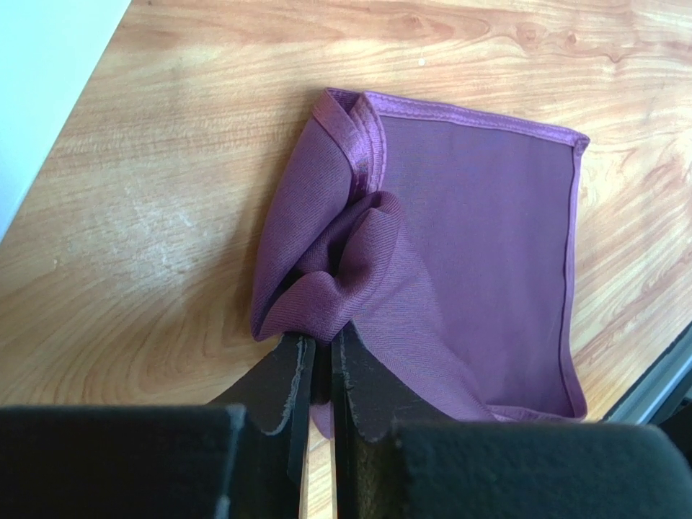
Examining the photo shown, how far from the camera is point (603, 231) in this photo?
32.1cm

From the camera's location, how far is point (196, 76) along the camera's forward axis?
0.13m

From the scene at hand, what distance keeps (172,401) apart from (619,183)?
325mm

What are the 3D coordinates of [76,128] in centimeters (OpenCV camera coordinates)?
(-6.7, -3.3, 11.3)

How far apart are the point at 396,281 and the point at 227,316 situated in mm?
71

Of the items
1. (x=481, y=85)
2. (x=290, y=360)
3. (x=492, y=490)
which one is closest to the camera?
(x=492, y=490)

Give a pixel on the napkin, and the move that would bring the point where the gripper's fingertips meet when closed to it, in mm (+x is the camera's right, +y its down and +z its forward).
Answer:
(475, 249), offset (68, -25, 74)

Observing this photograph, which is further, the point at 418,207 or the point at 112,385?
the point at 418,207

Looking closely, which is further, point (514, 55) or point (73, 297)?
point (514, 55)

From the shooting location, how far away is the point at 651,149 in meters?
0.36

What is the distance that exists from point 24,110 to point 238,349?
88 millimetres

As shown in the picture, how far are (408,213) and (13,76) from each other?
0.14m

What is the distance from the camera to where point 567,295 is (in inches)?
11.36

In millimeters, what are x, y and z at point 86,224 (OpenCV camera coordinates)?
(-66, -9, 116)

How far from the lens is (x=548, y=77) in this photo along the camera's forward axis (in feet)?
0.84

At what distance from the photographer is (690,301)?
471 mm

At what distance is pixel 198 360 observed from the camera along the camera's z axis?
139 millimetres

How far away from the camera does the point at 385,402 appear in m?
0.08
